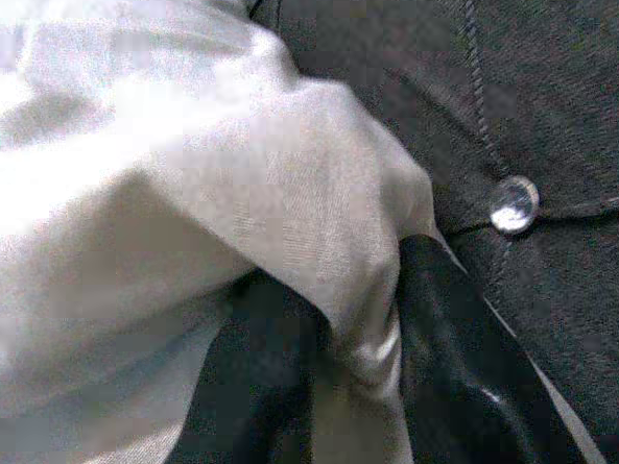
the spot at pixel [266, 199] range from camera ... 67mm.
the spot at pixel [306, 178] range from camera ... 69mm.
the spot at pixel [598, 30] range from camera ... 113mm.
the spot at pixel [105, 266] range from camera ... 66mm.
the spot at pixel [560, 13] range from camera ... 121mm.
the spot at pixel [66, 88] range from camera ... 90mm.
